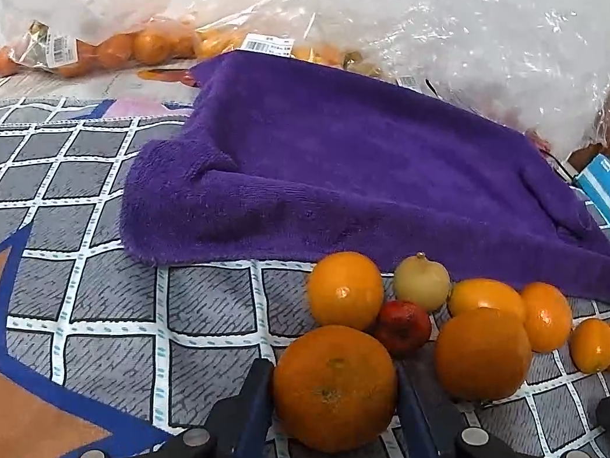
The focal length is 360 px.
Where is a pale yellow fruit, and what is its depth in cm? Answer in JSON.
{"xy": [422, 281], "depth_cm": 15.8}
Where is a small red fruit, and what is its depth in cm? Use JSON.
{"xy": [403, 326], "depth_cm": 14.4}
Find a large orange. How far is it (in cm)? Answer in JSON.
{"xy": [335, 387], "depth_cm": 10.1}
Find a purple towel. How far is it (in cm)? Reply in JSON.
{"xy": [293, 160], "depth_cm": 21.6}
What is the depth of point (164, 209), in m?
0.125
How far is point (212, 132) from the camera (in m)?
0.161
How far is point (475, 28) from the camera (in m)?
0.297
